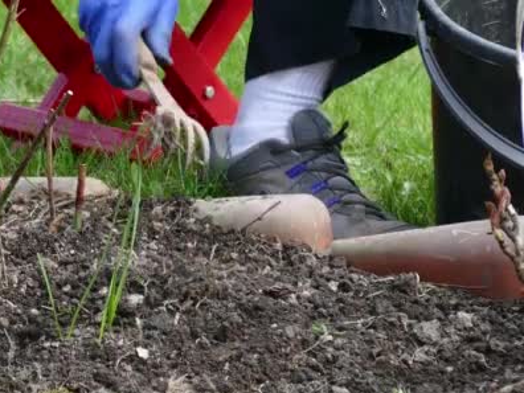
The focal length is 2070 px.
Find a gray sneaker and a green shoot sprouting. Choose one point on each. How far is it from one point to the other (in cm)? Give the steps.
Gray sneaker: at (306, 174), depth ≈ 239.8 cm
Green shoot sprouting: at (125, 258), depth ≈ 197.9 cm
Gap in the image plane ≈ 23.0 cm
Depth gap = 239.8 - 197.9 = 41.9 cm
Total distance = √(gap in the image plane² + depth gap²) = √(23.0² + 41.9²) = 47.8 cm
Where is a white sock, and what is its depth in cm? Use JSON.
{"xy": [277, 103], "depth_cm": 248.6}
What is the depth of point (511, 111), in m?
2.096
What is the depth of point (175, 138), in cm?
232.0
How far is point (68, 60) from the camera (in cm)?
269.5
